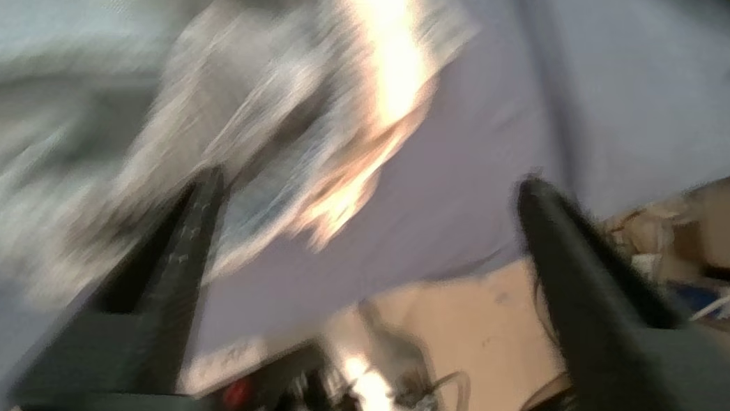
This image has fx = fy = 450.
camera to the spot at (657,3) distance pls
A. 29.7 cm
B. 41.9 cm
B.
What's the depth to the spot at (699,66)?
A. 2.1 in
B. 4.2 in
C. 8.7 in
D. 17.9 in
D.
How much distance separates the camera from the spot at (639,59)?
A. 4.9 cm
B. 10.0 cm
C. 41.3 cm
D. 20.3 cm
C.
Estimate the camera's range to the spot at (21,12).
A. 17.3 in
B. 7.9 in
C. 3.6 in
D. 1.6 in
B.
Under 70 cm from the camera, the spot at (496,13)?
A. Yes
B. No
A.
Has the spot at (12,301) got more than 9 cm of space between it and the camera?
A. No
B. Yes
B.
